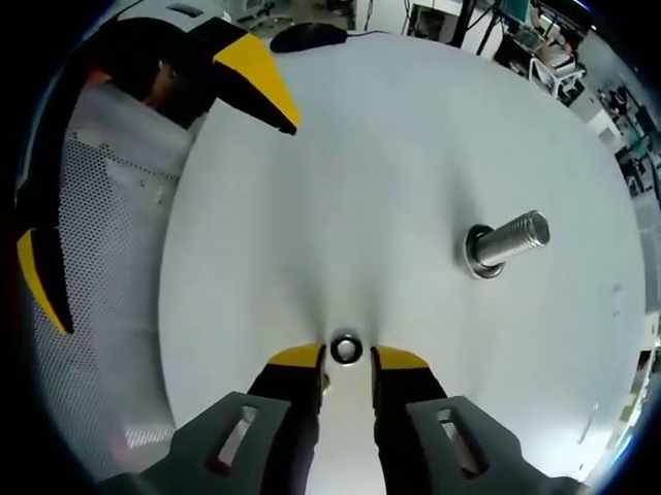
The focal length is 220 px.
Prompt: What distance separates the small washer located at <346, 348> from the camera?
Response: Maybe 121 mm.

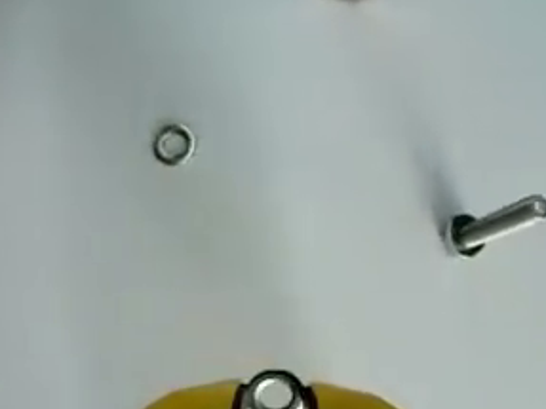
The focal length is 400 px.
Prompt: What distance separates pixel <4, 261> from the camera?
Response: Maybe 152 mm.

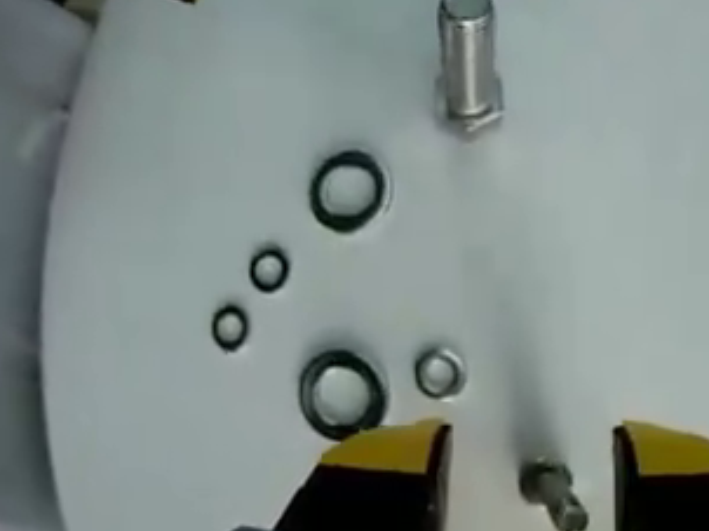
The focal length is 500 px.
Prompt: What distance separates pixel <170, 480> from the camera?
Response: Maybe 197 mm.

